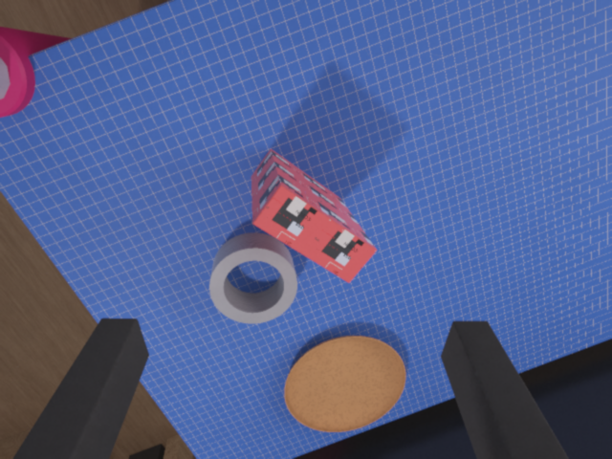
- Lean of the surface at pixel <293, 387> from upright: 60 deg
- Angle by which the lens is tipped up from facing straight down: 24 deg
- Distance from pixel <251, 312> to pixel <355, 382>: 244 mm
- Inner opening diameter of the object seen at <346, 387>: 192 mm
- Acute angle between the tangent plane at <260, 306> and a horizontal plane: 89 deg
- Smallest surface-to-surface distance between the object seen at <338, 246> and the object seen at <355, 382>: 177 mm
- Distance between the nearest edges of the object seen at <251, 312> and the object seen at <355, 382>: 94 mm
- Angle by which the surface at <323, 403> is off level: 0 deg
